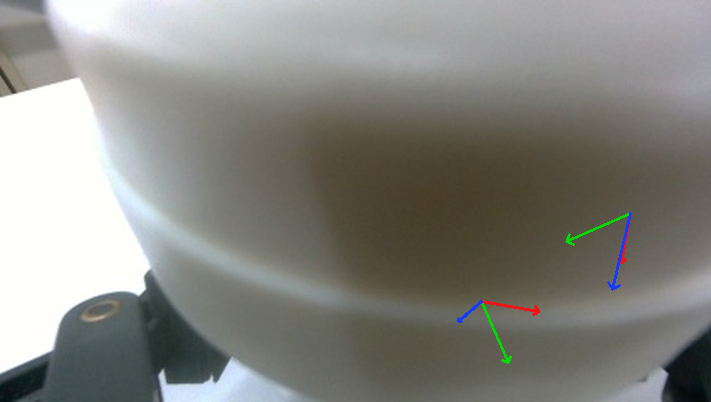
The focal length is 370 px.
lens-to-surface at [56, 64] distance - 43 inches.
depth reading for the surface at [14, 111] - 10 inches.
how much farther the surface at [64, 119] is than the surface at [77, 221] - 3 inches.
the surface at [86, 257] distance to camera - 6 inches.
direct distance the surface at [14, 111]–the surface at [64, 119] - 2 inches.
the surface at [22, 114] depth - 10 inches.
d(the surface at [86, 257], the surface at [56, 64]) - 52 inches.
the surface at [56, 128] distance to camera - 9 inches.
